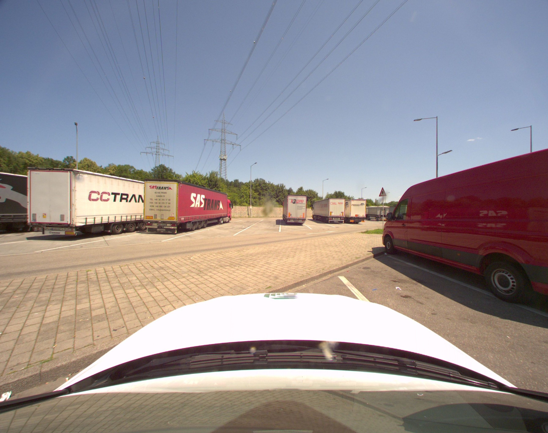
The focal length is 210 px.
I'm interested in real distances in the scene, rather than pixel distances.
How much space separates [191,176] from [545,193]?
154ft

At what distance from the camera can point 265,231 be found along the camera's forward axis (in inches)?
753

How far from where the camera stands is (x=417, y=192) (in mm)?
6329

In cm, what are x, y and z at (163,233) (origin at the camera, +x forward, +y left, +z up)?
(1561, 872, -141)

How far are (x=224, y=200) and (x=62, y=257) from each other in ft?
65.0

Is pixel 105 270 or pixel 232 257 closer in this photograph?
pixel 105 270

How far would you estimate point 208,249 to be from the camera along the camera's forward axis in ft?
29.1

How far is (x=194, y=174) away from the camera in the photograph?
43.8m

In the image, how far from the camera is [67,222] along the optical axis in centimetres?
1143

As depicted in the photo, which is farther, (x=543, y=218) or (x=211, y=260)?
(x=211, y=260)

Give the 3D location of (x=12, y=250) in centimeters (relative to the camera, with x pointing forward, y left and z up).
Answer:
(899, 1165, -154)

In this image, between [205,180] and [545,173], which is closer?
[545,173]

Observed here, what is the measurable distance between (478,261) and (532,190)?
154 cm

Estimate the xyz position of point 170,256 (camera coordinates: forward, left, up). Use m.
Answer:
(7.38, 3.85, -1.48)

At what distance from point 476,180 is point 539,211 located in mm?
1323

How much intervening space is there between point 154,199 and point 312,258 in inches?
531

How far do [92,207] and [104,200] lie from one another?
95cm

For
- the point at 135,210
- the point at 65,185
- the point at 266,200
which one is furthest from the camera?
the point at 266,200

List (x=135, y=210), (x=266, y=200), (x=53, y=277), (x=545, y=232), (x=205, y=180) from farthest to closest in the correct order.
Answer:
1. (x=266, y=200)
2. (x=205, y=180)
3. (x=135, y=210)
4. (x=53, y=277)
5. (x=545, y=232)

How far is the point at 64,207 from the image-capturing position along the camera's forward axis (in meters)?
11.4

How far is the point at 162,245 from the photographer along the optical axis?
1023 cm

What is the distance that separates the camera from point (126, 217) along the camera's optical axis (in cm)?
1536

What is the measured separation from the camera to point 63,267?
19.2ft
